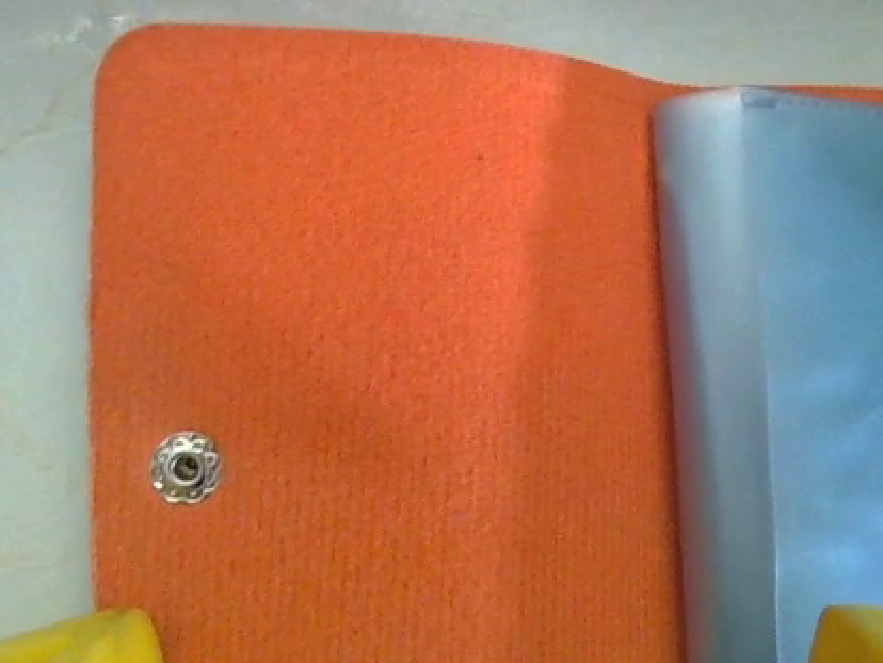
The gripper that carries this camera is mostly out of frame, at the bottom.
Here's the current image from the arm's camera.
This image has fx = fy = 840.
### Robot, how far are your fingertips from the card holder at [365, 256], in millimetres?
49 millimetres

